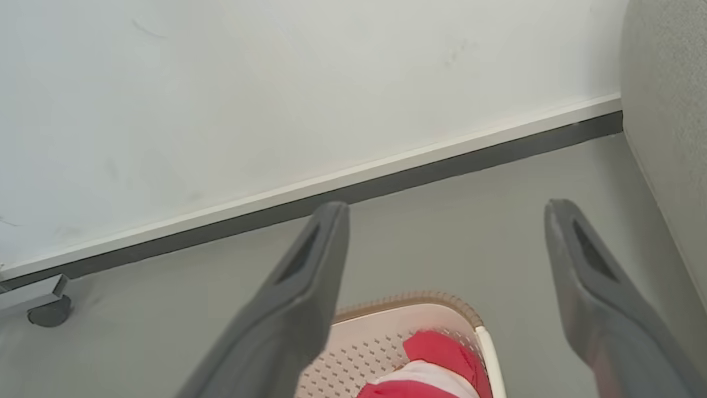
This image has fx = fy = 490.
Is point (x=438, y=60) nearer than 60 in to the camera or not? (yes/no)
Yes.
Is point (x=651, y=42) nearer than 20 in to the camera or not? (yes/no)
Yes.
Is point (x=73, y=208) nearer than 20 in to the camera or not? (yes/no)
No.
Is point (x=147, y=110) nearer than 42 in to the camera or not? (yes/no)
Yes.
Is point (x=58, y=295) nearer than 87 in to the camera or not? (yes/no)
Yes.
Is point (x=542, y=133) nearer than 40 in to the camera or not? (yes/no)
Yes.
